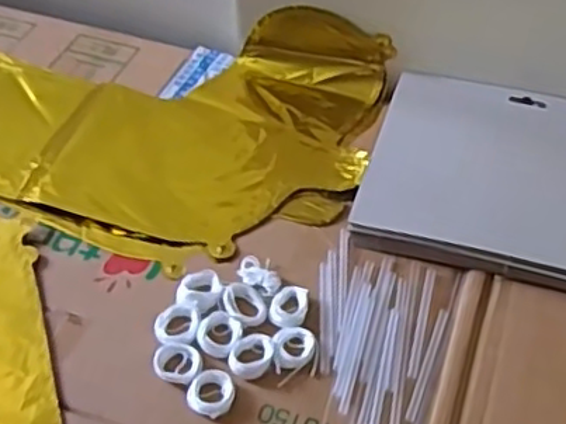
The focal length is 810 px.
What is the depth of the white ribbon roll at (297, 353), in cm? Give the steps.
Endpoints: (282, 328), (282, 386)
Actual size ≈ 3.3 cm
Size in pixels = 386 − 328 = 58 px
Depth = focal length × actual size ÷ size in pixels = 810 × 3.3 ÷ 58 = 46.1 cm
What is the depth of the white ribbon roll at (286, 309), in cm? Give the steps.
Endpoints: (288, 285), (288, 327)
Actual size ≈ 2.5 cm
Size in pixels = 327 − 285 = 42 px
Depth = focal length × actual size ÷ size in pixels = 810 × 2.5 ÷ 42 = 48.2 cm
